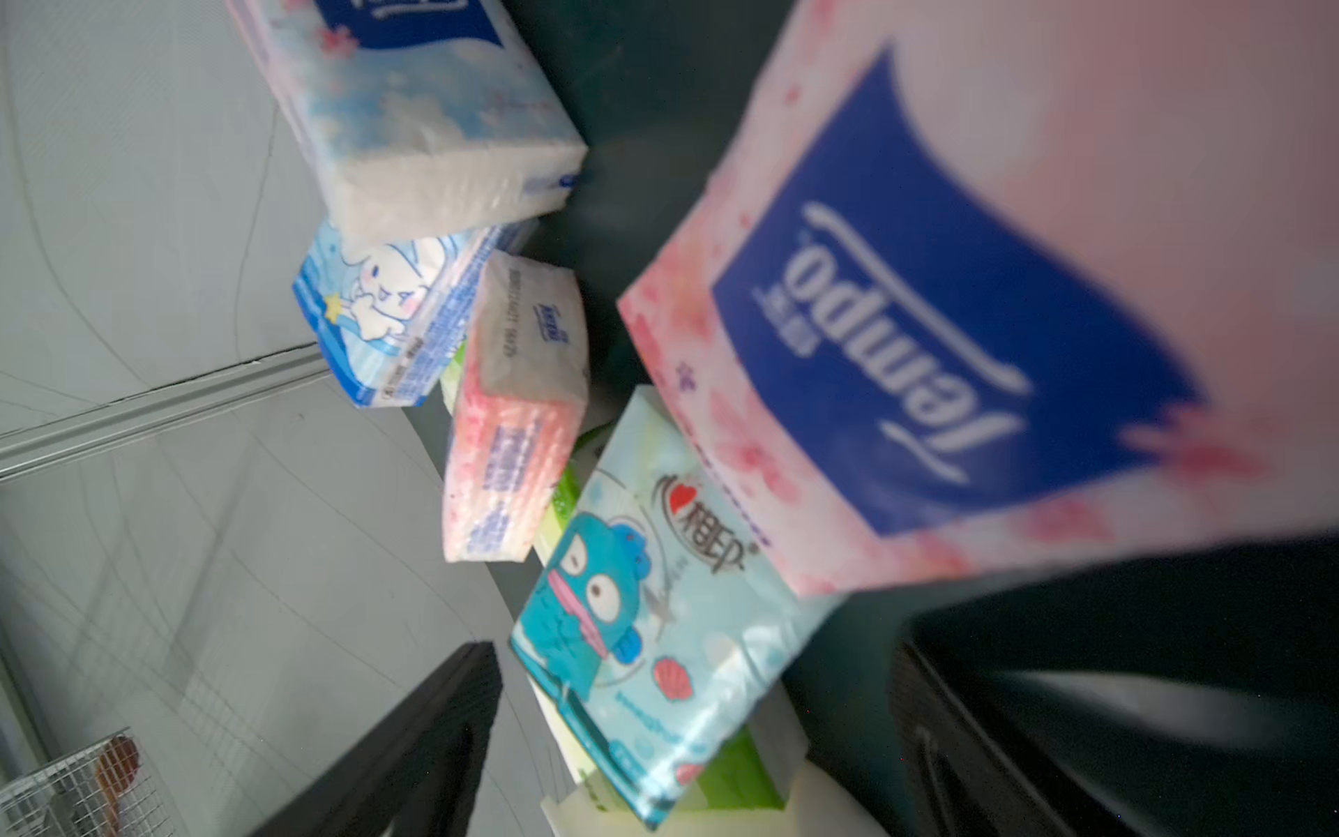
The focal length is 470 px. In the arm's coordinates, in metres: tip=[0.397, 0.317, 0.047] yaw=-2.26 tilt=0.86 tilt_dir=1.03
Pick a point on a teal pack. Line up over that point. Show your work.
Teal pack: pixel (651, 617)
Where the gripper would land: (704, 682)
Offset right in the picture ≈ -0.008 m
Offset up in the picture ≈ 0.015 m
Picture right, in the arm's axes = (cos(yaw), sin(yaw)) = (cos(-2.26), sin(-2.26)) = (-0.636, -0.772)
Picture up, in the arm's axes = (-sin(yaw), cos(yaw)) = (0.772, -0.636)
Move = offset right · picture right + offset up · picture up = -0.008 · (-0.636, -0.772) + 0.015 · (0.772, -0.636) = (0.017, -0.003) m
Target = tip + move = (0.397, 0.317) + (0.017, -0.003) = (0.414, 0.314) m
Distance to move = √(0.017² + (-0.003)²) = 0.017 m
Already lined up (within 0.02 m)? 0.017 < 0.02, so yes
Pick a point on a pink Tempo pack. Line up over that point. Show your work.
Pink Tempo pack: pixel (941, 328)
Where the gripper would land: (704, 682)
Offset right in the picture ≈ 0.023 m
Offset up in the picture ≈ 0.079 m
Picture right, in the arm's axes = (cos(yaw), sin(yaw)) = (cos(-2.26), sin(-2.26)) = (-0.636, -0.772)
Picture up, in the arm's axes = (-sin(yaw), cos(yaw)) = (0.772, -0.636)
Move = offset right · picture right + offset up · picture up = 0.023 · (-0.636, -0.772) + 0.079 · (0.772, -0.636) = (0.046, -0.068) m
Target = tip + move = (0.397, 0.317) + (0.046, -0.068) = (0.443, 0.249) m
Distance to move = √(0.046² + (-0.068)²) = 0.082 m
Already lined up (within 0.02 m)? 0.082 ≥ 0.02, so no
